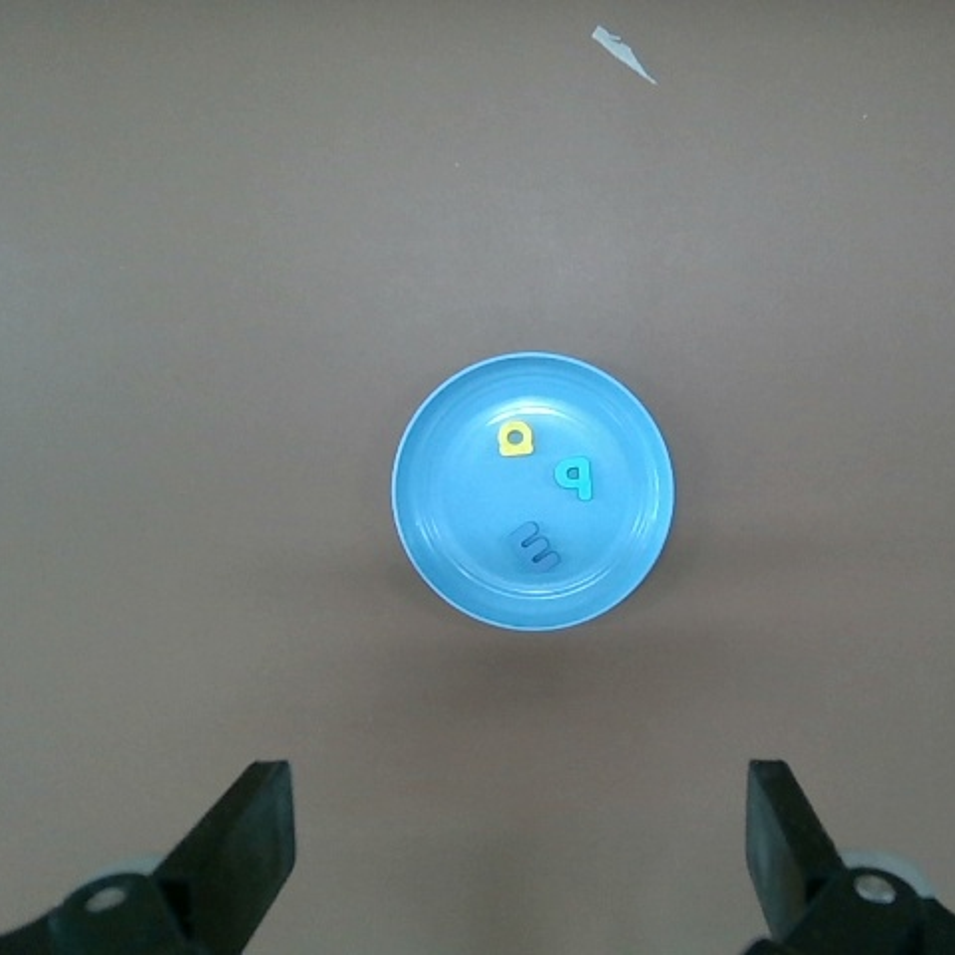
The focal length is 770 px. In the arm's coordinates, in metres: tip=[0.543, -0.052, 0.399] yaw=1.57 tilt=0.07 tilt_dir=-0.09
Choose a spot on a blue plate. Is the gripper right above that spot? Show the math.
Blue plate: pixel (532, 472)
Spot straight below the gripper: (560, 483)
Error right in the picture ~ -0.020 m
Error up in the picture ~ 0.008 m
Picture right, in the arm's axes = (cos(yaw), sin(yaw)) = (cos(1.57), sin(1.57)) = (0.001, 1.000)
Picture up, in the arm's axes = (-sin(yaw), cos(yaw)) = (-1.000, 0.001)
Move = error right * picture right + error up * picture up = -0.020 * (0.001, 1.000) + 0.008 * (-1.000, 0.001) = (-0.008, -0.020) m
Goal = tip + move = (0.543, -0.052) + (-0.008, -0.020) = (0.535, -0.072) m
Length of the move = sqrt((-0.008)**2 + (-0.020)**2) = 0.022 m
Lined up (within 0.02 m)? 0.022 >= 0.02, so no
